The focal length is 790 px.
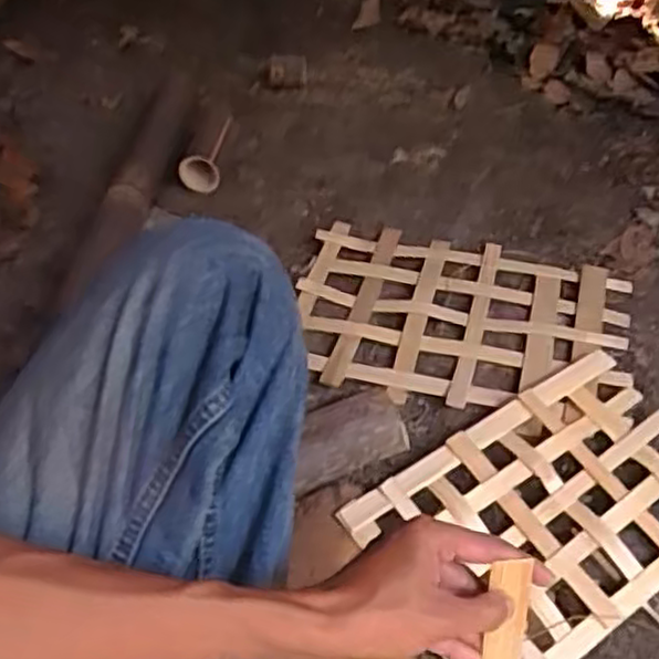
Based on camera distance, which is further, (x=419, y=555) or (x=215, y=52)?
(x=215, y=52)

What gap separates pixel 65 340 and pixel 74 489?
3.21 inches

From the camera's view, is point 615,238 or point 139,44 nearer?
point 615,238

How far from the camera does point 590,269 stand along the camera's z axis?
38.42 inches

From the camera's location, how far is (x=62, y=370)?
0.437m

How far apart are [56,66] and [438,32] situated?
65.6 centimetres

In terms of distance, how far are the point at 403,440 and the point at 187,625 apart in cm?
43.8

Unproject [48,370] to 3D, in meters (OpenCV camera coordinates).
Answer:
(-0.154, 0.023, 0.440)

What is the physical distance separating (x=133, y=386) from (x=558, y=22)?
50.28 inches

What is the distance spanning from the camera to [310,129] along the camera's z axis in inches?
48.00

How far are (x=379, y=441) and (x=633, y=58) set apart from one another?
0.977 metres

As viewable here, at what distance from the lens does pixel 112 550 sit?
1.393 feet

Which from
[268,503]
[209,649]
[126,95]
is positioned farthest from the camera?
[126,95]

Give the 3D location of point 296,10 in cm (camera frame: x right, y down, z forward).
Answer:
(-5.7, -57.9, 149.3)

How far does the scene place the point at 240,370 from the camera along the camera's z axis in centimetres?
44.2

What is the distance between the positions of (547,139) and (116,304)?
0.958 m

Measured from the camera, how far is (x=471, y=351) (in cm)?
88.4

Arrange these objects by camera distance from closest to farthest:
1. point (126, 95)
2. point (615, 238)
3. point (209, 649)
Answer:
point (209, 649) < point (615, 238) < point (126, 95)

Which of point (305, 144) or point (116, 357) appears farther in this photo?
point (305, 144)

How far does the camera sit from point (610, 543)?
712 millimetres

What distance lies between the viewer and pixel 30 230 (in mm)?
1074

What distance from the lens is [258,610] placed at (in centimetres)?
39.9

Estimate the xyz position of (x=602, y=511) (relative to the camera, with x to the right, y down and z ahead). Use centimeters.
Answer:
(26.3, 17.6, 73.8)
